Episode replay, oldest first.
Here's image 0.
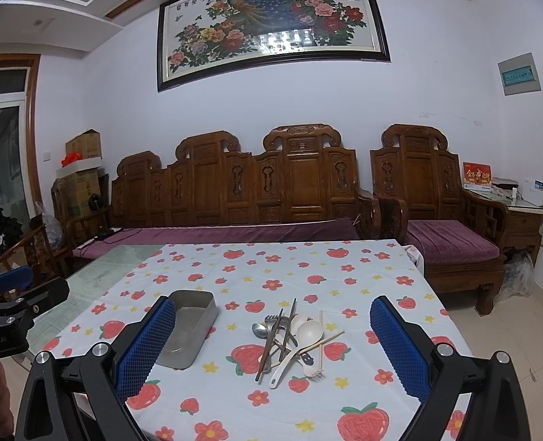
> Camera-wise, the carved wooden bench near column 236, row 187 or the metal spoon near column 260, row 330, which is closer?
The metal spoon
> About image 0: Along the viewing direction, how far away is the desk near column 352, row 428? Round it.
~0.2 meters
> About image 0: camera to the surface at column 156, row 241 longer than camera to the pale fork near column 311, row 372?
Yep
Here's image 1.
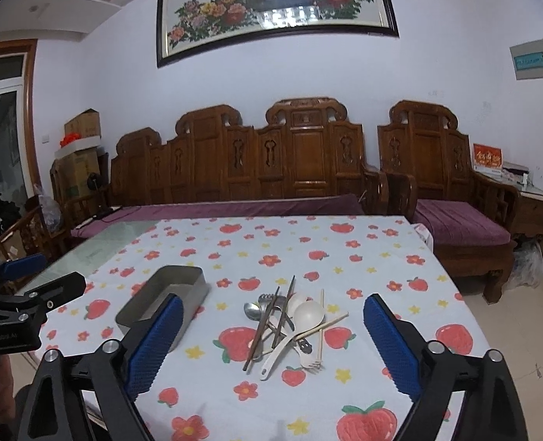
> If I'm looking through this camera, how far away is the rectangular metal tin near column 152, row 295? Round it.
~0.5 meters
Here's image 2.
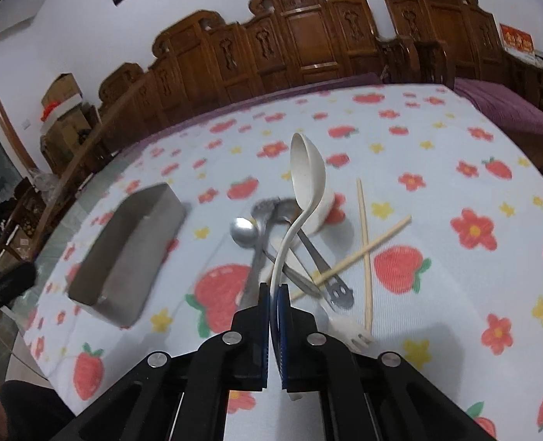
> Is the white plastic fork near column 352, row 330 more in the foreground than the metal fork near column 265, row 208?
Yep
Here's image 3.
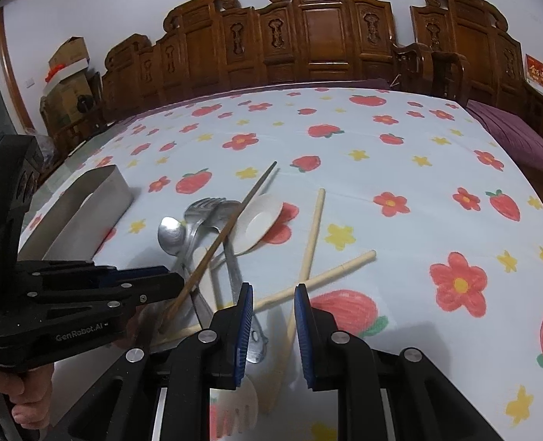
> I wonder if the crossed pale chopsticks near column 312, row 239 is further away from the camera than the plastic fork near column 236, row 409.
Yep
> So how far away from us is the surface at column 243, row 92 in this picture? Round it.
~1.1 meters
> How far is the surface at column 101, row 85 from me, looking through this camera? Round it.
~1.4 meters
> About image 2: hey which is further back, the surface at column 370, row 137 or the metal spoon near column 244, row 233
The surface at column 370, row 137
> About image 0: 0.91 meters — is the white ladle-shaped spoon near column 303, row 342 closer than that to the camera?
Yep
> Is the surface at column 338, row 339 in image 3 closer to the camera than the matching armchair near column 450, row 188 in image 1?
Yep
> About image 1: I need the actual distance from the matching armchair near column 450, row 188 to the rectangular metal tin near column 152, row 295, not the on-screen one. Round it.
~1.7 meters
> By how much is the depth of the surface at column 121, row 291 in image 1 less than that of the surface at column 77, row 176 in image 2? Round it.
0.9 meters
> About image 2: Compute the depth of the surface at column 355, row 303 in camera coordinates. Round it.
~0.2 meters
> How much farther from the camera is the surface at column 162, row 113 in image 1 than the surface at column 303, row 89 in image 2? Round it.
0.6 meters
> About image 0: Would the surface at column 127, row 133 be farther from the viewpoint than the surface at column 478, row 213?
Yep
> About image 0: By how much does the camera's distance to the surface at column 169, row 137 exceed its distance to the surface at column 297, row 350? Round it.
~1.3 meters
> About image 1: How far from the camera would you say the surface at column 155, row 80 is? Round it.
~1.5 meters
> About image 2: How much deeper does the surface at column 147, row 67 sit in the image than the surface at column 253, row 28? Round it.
~0.3 meters
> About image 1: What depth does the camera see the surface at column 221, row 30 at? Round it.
~1.3 meters
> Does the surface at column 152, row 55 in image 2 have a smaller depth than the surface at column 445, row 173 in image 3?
Nope
